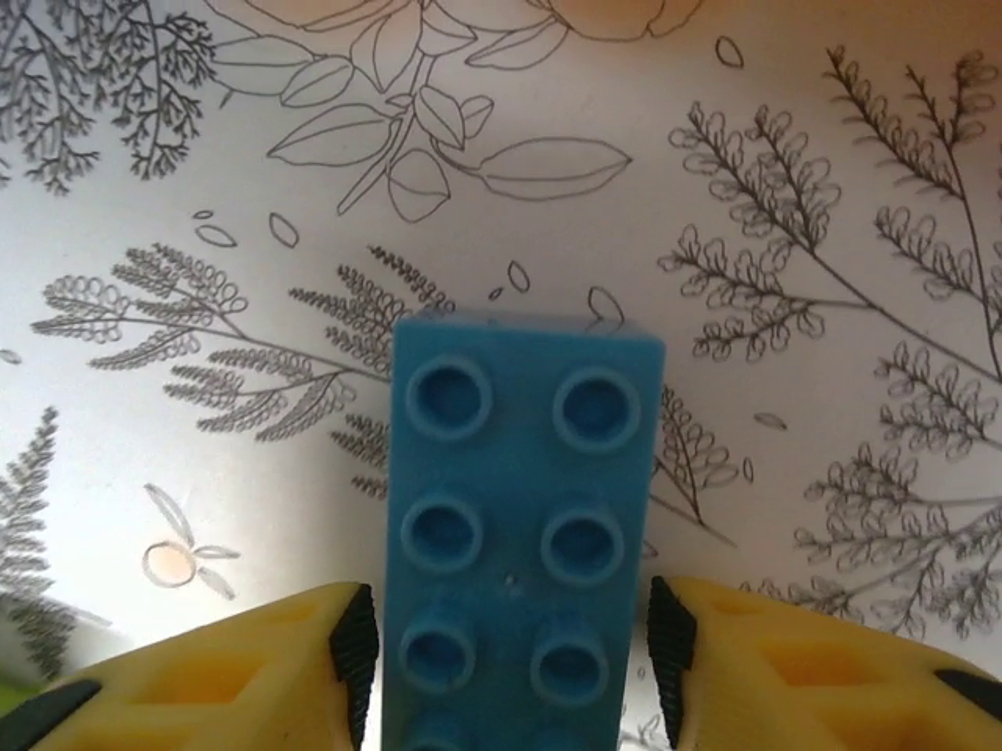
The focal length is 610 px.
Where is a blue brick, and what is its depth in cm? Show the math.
Pixel: (523, 418)
Edge pixels: (389, 531), (641, 539)
Apparent size = √((641 - 389)² + (539 - 531)²) = 252 px
Physical size ≈ 3.0 cm
Distance from the camera = focal length · physical size / apparent size = 610 · 3.0 / 252 = 7.3 cm
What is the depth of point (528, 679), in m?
0.076
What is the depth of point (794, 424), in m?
0.089
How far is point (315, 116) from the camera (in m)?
0.085
